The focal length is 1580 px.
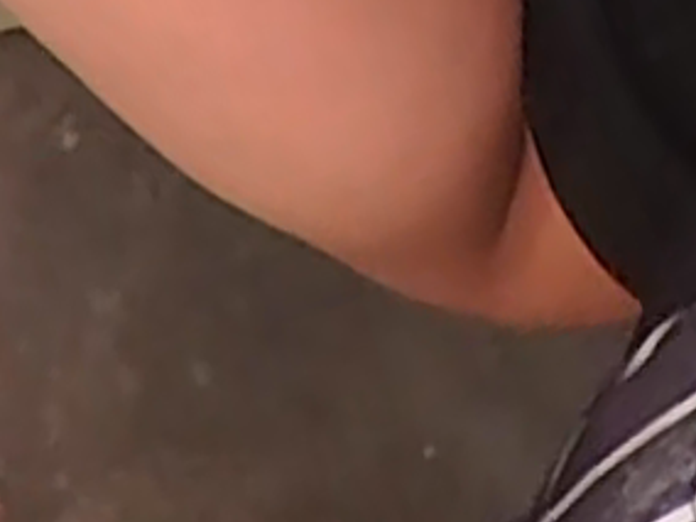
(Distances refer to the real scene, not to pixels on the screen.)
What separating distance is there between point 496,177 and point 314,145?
50 mm

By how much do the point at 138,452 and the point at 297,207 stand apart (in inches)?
51.71

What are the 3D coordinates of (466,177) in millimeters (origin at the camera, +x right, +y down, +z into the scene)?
(25, -18, 337)

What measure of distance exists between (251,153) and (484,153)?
56 mm

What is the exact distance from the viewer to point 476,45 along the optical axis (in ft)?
1.052

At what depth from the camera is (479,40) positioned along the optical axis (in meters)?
0.321

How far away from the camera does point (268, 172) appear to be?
1.025ft

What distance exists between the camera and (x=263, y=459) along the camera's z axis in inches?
63.35

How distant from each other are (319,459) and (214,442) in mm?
109

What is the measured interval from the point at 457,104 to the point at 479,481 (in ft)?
4.221

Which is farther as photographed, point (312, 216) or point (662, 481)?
point (312, 216)

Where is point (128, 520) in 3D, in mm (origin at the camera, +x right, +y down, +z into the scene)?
(-219, 260, 1570)

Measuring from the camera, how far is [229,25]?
277mm

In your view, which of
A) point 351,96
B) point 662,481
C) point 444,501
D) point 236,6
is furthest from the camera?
point 444,501

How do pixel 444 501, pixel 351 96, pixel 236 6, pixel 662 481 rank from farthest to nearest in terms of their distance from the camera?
1. pixel 444 501
2. pixel 351 96
3. pixel 236 6
4. pixel 662 481

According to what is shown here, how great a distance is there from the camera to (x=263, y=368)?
165.7 centimetres

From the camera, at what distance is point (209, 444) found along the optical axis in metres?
1.616

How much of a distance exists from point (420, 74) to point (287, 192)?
3.5 centimetres

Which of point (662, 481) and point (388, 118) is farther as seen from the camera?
point (388, 118)

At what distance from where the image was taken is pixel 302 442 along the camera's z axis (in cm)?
162.0

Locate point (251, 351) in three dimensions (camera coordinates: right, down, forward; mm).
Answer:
(-102, 95, 1666)

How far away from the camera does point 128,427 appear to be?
5.328 feet

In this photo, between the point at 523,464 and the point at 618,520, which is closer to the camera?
the point at 618,520
